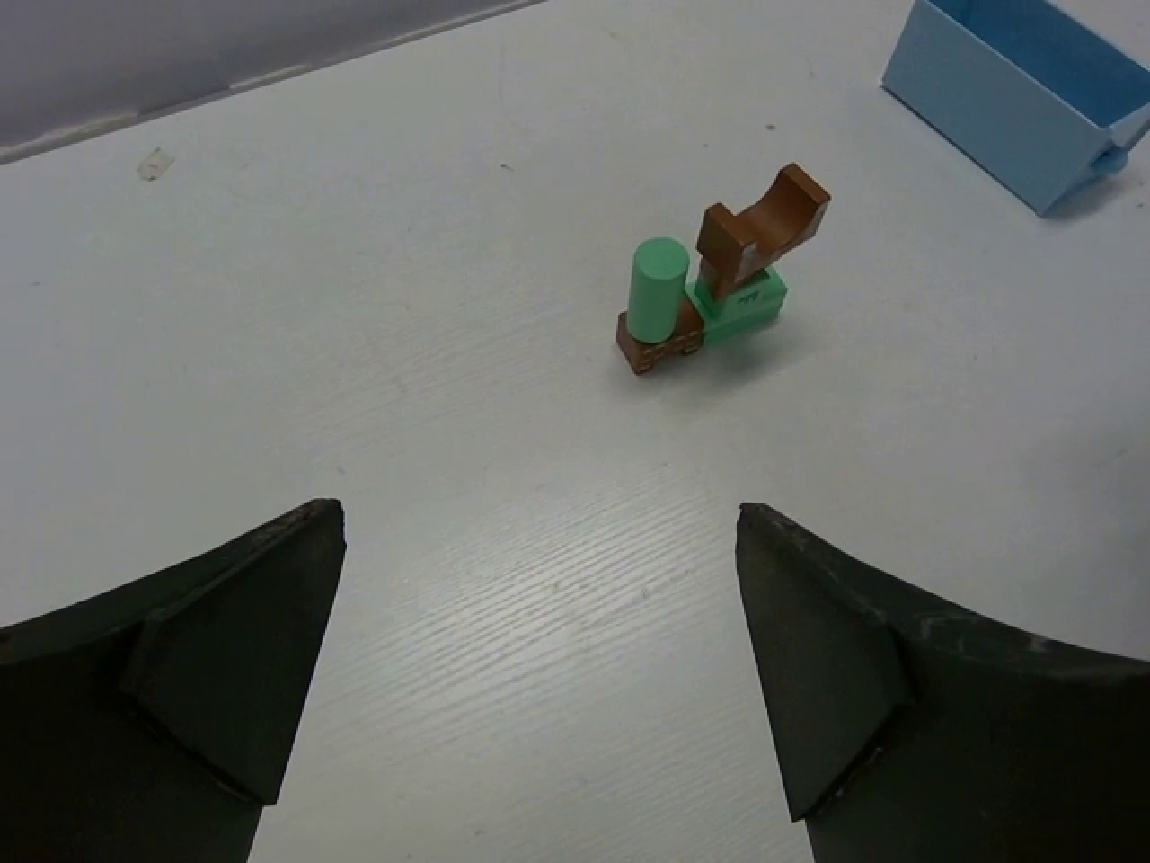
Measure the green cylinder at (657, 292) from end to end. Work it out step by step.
Real size ≈ 6.3 cm
Edge pixels: (652, 343), (664, 237)
Apparent size = √((664 − 652)² + (343 − 237)²) = 107 px
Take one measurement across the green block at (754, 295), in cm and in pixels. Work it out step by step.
Real size ≈ 5.7 cm
Edge pixels: (700, 314), (785, 285)
Apparent size = √((785 − 700)² + (314 − 285)²) = 90 px
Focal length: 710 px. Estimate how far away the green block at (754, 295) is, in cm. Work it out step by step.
Distance from the camera = focal length × real size / apparent size = 710 × 5.7 / 90 = 45.0 cm
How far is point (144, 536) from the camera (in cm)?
40.0
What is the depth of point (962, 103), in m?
0.506
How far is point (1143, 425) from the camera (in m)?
0.425
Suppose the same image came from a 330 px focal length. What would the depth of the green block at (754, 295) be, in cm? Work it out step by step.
Distance from the camera = focal length × real size / apparent size = 330 × 5.7 / 90 = 20.9 cm
